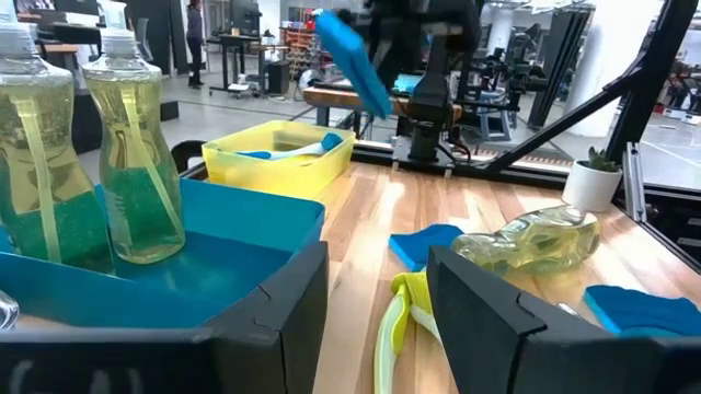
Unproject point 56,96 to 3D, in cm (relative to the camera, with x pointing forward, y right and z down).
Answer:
(26.0, -21.9, -7.7)

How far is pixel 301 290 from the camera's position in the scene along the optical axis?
0.073m

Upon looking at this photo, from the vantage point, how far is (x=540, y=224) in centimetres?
40.8

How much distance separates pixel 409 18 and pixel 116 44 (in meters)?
0.275

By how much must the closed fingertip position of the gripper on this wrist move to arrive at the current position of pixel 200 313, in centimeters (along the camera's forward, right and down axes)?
(13.3, -11.4, 5.9)

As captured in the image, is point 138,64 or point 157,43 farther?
point 157,43

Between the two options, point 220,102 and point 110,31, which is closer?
point 110,31

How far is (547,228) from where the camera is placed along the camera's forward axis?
1.338 feet

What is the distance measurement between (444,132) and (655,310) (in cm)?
50.4

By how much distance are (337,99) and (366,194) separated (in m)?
1.243

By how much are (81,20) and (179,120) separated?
4.013ft

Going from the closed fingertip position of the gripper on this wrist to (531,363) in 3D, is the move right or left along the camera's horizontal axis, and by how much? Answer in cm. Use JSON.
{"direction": "right", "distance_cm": 1.9}

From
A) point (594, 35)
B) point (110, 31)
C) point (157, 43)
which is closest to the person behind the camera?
point (110, 31)

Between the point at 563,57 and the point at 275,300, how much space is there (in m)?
4.824

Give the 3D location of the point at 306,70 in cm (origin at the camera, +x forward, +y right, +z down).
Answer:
(518.9, -68.2, -190.1)

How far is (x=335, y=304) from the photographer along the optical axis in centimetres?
34.7

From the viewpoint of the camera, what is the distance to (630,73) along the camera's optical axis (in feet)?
2.055

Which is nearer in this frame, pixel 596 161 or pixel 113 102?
pixel 113 102

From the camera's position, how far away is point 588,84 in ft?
14.383

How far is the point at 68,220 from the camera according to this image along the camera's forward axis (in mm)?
313

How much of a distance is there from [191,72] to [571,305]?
5801 millimetres

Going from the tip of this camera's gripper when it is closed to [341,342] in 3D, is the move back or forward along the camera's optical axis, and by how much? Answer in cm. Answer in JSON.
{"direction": "forward", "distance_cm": 19.5}

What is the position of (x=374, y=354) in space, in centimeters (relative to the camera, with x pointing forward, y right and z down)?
(29.6, 1.8, 12.8)

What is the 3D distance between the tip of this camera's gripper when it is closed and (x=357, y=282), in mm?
282

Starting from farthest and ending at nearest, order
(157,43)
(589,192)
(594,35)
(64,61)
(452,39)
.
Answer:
(157,43)
(594,35)
(64,61)
(589,192)
(452,39)

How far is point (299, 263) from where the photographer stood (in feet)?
0.290

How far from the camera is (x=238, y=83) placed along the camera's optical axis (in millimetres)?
5176
